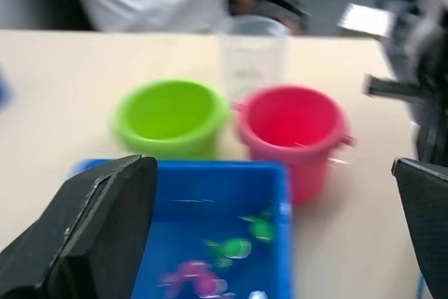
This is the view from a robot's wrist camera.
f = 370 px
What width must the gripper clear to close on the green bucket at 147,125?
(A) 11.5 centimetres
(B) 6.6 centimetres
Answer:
(A)
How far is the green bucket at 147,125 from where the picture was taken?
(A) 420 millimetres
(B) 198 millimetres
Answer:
(A)
